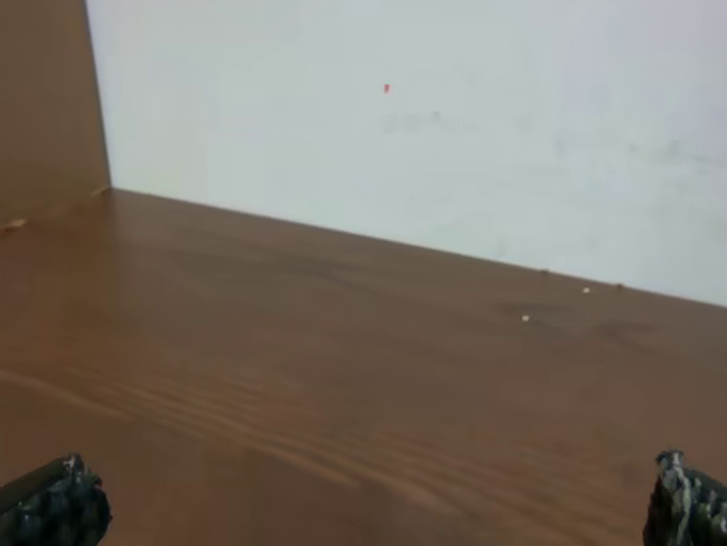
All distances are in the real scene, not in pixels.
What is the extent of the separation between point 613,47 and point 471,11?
4.98 inches

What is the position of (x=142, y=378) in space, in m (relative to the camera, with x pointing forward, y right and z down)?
(0.405, -0.152, 0.073)

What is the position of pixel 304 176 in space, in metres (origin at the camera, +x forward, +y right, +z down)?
(0.631, -0.063, -0.102)

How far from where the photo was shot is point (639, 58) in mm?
496

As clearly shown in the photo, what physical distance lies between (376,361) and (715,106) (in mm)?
365

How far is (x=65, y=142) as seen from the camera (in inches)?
25.38

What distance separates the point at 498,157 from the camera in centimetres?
56.5

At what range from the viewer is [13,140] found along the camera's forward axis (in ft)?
1.936

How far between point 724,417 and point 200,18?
1.913 ft

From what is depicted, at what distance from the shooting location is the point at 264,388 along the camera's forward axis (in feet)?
1.324

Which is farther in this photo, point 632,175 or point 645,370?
point 632,175

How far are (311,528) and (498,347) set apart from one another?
229 mm

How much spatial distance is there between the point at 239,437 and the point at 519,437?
180 mm

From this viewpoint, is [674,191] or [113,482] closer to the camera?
[113,482]

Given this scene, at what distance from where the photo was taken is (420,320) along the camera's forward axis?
1.641 feet

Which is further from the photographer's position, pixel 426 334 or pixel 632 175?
pixel 632 175

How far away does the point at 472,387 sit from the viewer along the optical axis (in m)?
0.420

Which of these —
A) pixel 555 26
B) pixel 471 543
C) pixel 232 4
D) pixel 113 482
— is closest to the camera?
pixel 471 543

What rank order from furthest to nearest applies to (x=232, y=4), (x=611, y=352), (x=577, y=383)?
(x=232, y=4), (x=611, y=352), (x=577, y=383)

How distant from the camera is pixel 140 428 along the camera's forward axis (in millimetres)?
361

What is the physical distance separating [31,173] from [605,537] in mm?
620

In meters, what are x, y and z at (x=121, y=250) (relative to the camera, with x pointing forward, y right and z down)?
(0.584, -0.239, -0.022)

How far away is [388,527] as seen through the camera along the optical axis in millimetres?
305
